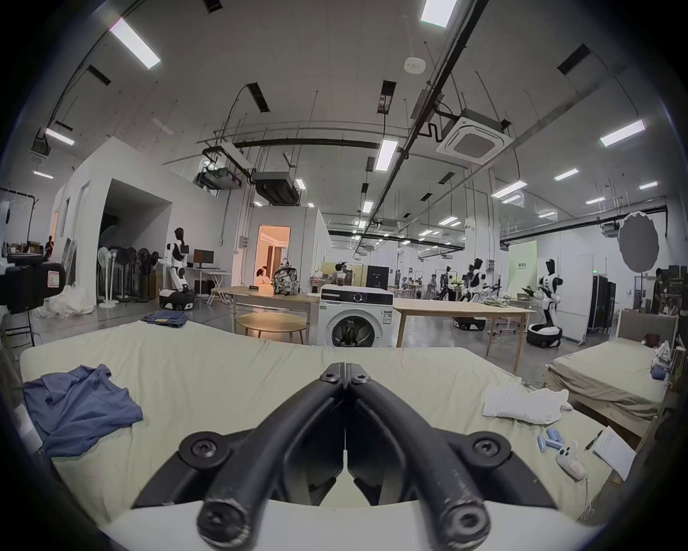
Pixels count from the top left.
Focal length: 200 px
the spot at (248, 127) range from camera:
4795 mm
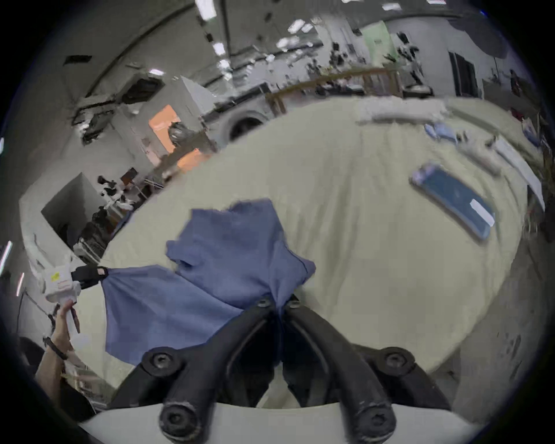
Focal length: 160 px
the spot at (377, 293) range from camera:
141 mm
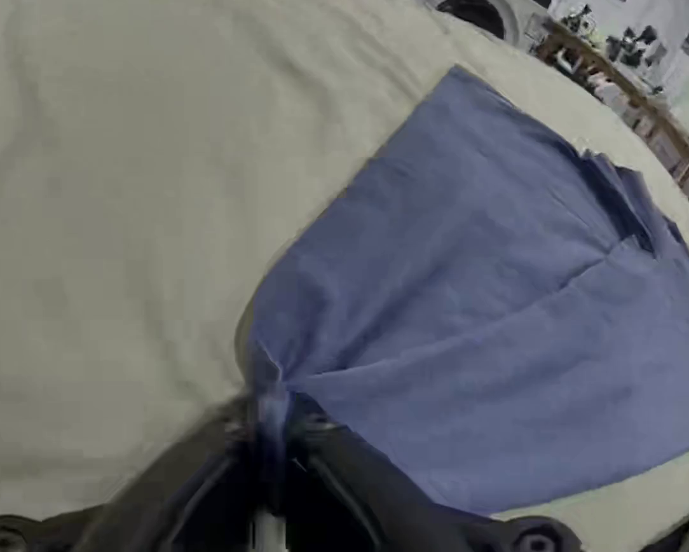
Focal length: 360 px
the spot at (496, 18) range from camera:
1242 mm
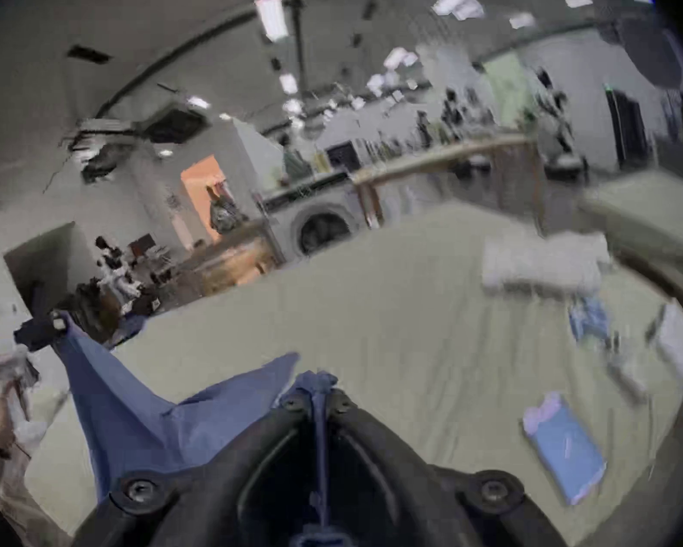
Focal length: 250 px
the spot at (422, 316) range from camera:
503 mm
